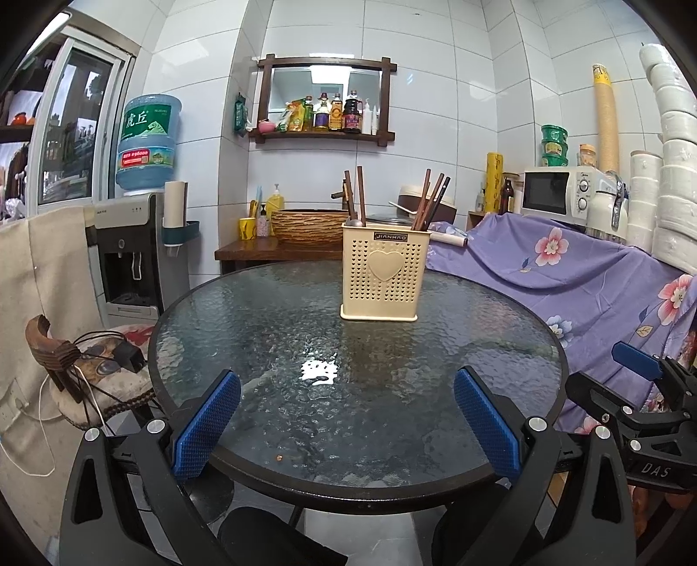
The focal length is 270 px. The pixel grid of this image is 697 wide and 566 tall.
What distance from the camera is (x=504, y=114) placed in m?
1.158

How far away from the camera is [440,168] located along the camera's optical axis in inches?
53.37

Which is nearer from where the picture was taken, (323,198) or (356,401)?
(356,401)

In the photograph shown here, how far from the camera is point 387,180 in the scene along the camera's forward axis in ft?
4.476

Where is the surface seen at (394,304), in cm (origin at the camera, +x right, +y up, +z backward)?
(7.8, -2.0, -44.5)

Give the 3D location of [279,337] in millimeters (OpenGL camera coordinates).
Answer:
(-101, -66, -383)

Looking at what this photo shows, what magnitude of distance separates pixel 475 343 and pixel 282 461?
1.100 ft

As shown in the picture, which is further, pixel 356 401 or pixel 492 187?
pixel 492 187

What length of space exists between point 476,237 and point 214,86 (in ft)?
4.355

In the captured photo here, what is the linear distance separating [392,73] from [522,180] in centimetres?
93.6

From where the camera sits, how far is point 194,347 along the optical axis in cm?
33.3

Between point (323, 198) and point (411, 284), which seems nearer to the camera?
point (411, 284)

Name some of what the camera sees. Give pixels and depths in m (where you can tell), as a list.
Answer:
- wooden side table (270, 250): 0.996 m
- round glass table (262, 331)
- water dispenser (131, 244)
- purple flowered cloth (580, 279)
- cream perforated utensil holder (382, 279): 0.427 m
- microwave (560, 196): 0.793 m

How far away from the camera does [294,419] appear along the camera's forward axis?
0.233 m

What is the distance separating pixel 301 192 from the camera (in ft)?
4.428

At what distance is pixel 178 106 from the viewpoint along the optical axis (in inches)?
28.03

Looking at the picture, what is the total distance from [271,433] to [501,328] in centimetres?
42.6

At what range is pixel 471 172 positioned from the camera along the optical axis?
136.9 centimetres
